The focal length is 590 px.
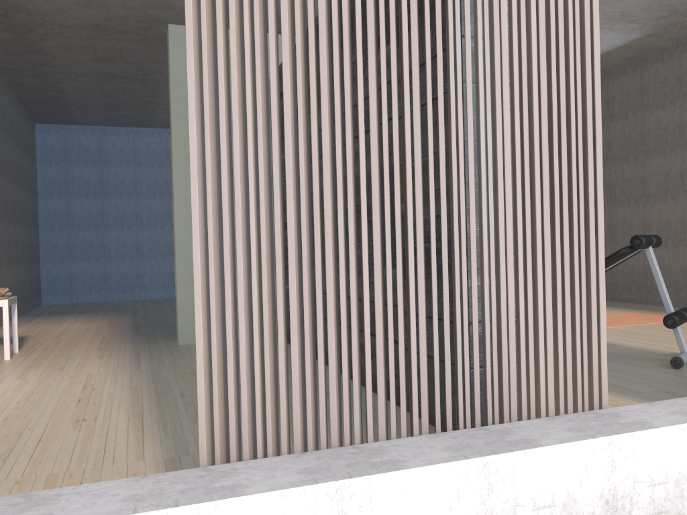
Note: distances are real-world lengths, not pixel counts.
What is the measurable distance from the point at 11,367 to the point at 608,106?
671 cm

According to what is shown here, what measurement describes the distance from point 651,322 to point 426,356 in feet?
14.6

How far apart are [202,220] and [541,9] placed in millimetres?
1041

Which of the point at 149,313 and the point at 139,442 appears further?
the point at 149,313

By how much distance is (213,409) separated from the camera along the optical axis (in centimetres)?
132

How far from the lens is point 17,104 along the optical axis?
7702mm

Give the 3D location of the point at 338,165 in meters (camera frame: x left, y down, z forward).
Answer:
(0.01, -0.21, 1.38)

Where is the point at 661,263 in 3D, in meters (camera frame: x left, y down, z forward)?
(-3.44, 0.06, 6.45)

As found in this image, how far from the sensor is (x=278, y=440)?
1379 millimetres

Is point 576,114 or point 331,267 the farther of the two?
point 576,114

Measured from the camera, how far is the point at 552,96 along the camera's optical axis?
5.18 ft

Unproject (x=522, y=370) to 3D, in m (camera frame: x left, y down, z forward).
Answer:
(-0.47, 0.29, 1.55)

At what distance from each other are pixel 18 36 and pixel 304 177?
212 inches

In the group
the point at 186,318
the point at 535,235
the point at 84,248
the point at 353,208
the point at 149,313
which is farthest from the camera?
the point at 84,248

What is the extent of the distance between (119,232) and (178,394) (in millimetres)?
7071

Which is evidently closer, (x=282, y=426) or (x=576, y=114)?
(x=282, y=426)

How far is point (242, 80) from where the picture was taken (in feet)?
4.37

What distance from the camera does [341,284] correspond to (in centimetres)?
138

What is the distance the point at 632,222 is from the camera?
22.3ft

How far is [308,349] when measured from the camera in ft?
4.44

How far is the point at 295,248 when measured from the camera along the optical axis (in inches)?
53.1

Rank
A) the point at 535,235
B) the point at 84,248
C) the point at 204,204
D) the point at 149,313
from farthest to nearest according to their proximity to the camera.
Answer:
the point at 84,248
the point at 149,313
the point at 535,235
the point at 204,204

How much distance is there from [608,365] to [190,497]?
2967 mm
